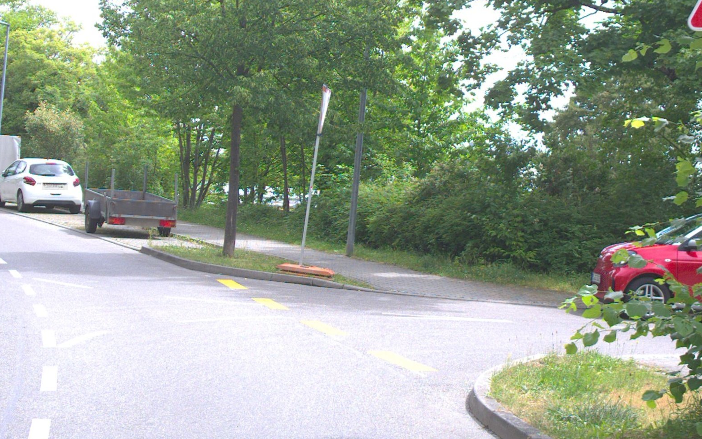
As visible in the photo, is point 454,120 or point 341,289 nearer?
point 341,289

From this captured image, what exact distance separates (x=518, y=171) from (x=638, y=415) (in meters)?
16.9

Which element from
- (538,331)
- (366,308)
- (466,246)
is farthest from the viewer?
(466,246)

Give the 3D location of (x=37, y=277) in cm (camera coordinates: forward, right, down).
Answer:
(2262, -463, 85)

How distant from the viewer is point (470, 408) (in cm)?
1096

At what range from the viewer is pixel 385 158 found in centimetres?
3542

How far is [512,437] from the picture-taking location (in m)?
9.38

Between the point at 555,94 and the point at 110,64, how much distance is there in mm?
30278

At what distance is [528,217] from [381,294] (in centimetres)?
493

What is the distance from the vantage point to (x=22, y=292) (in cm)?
2023

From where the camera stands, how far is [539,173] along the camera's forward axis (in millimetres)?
28921

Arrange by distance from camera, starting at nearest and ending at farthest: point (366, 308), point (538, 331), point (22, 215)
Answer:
point (538, 331), point (366, 308), point (22, 215)

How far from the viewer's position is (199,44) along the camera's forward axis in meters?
27.1

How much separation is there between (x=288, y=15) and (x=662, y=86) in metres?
7.18

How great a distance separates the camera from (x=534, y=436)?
9077mm

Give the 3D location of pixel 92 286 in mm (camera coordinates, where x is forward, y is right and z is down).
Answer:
(21121, -3557, 924)

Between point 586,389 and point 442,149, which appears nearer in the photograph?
point 586,389

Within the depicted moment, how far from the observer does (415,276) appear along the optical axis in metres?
25.2

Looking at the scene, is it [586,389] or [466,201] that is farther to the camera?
[466,201]

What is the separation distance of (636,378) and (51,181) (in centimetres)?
3159

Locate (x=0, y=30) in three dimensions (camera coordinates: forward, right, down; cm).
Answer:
(6200, -1418, -761)

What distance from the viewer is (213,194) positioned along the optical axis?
46.3 m

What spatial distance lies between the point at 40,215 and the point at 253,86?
644 inches
